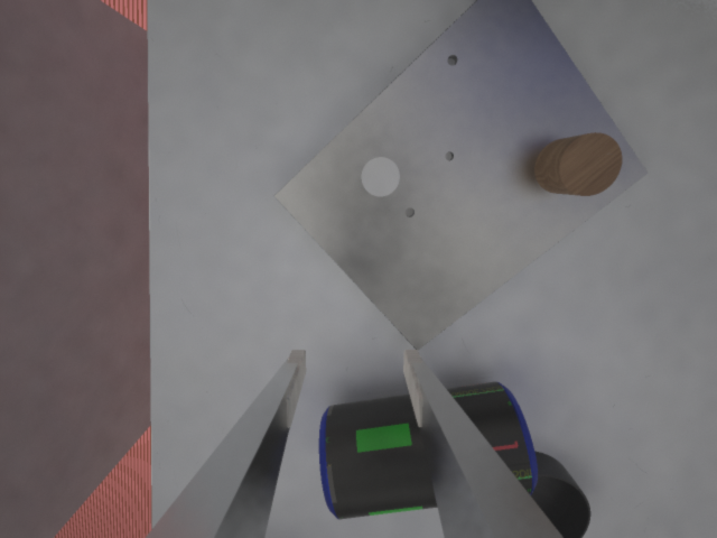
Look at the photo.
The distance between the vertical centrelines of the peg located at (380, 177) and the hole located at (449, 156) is 1.7 inches.
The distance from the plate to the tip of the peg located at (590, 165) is 1.1 inches.
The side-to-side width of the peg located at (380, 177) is 0.8 inches.
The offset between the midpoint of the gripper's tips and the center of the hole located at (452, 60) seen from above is 6.0 inches.
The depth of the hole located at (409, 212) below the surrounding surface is 0.2 inches.
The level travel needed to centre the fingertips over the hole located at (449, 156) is 4.2 inches.
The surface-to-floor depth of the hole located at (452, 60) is 0.2 inches.
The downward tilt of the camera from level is 75°.
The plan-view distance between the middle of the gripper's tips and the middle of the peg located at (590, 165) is 5.8 inches.
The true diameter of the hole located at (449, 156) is 0.2 inches.
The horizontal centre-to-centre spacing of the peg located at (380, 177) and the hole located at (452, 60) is 2.9 inches.
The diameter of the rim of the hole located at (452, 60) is 0.2 inches.
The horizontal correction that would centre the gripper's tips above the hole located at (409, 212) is 2.7 inches.
